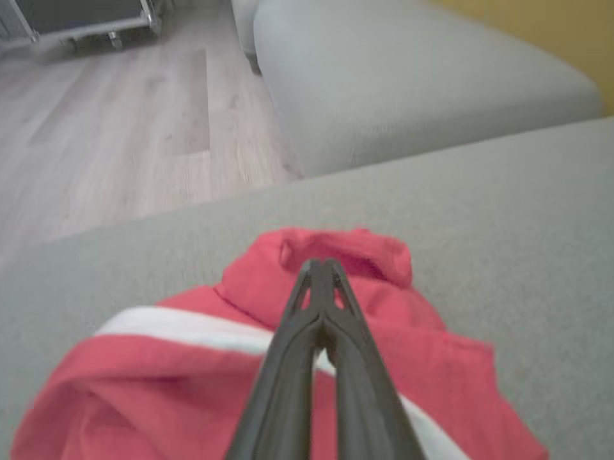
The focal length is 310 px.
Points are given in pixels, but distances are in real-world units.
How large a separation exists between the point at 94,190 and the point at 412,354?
113.6 cm

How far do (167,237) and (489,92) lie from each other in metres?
0.56

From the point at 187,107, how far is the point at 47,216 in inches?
27.59

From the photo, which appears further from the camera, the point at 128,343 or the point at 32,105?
the point at 32,105

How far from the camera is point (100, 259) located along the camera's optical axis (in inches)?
11.33

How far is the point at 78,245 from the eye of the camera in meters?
0.31

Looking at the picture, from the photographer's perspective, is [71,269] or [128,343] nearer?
[128,343]

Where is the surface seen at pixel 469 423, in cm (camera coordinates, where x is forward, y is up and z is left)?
(10.5, -7.0, -5.8)

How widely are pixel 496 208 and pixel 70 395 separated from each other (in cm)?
32.0

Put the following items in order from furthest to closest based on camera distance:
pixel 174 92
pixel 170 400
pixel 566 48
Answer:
pixel 174 92 > pixel 566 48 > pixel 170 400

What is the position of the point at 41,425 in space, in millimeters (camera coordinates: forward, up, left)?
(116, -75, 103)

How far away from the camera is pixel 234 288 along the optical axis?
14.2 cm

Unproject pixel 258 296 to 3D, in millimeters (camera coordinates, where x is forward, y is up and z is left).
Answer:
(135, -29, 21)

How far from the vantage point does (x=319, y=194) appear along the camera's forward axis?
319mm

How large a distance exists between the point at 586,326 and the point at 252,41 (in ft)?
5.26

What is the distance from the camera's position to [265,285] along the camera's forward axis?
134 millimetres

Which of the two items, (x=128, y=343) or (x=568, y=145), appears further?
(x=568, y=145)

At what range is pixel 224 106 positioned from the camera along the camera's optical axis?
53.01 inches

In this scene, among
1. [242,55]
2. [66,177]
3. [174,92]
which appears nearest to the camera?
[66,177]

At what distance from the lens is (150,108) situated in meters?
1.39

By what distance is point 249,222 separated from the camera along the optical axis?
0.30 m

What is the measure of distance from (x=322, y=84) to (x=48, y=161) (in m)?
1.09

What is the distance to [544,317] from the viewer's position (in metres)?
0.20
